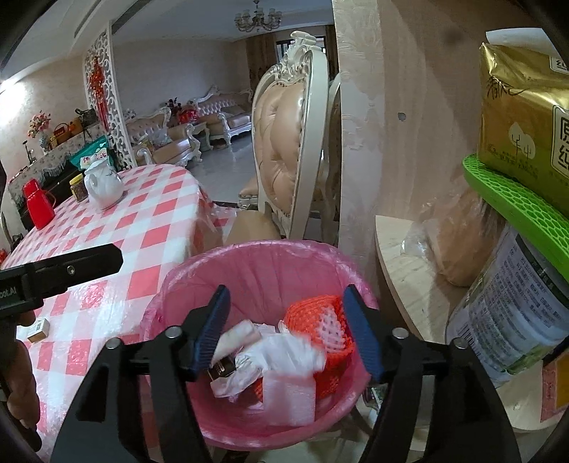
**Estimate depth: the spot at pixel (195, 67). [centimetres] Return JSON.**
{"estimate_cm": 324.0}

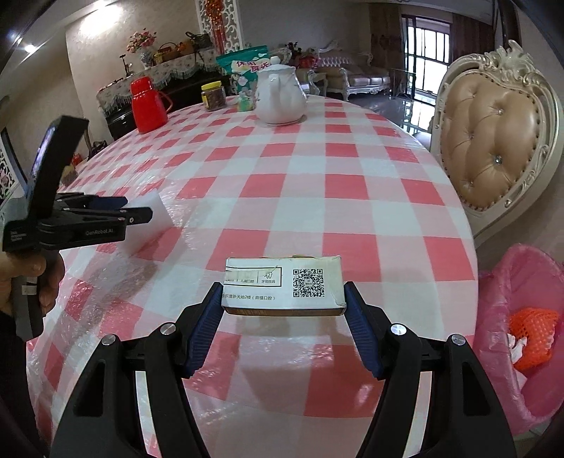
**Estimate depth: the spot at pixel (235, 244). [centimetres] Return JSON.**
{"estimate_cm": 22.4}

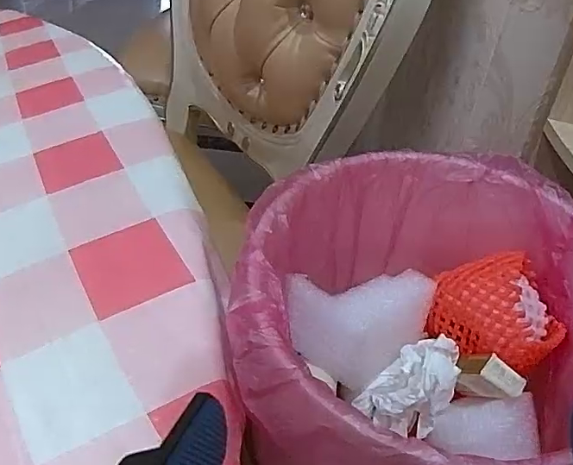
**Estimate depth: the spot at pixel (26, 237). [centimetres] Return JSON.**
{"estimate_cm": 28.8}

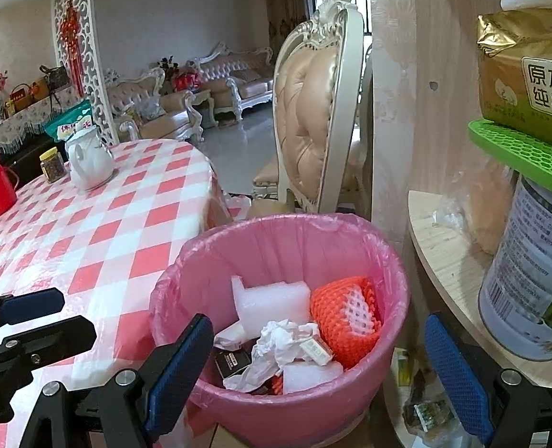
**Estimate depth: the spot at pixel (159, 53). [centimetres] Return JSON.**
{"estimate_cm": 340.3}

